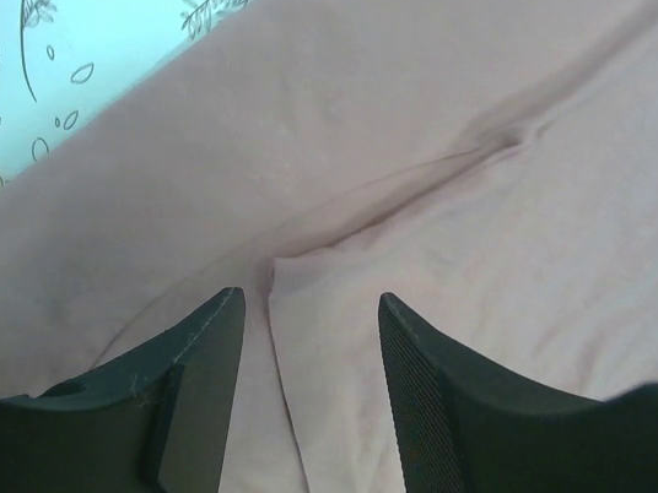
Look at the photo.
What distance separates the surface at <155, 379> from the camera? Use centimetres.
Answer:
7.9
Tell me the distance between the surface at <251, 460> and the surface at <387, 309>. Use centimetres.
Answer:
13.6
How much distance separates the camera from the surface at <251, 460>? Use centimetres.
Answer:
22.4
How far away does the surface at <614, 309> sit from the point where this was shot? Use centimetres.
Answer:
26.7
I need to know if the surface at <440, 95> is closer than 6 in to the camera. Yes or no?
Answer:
No.
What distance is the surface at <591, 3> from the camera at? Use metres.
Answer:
0.208
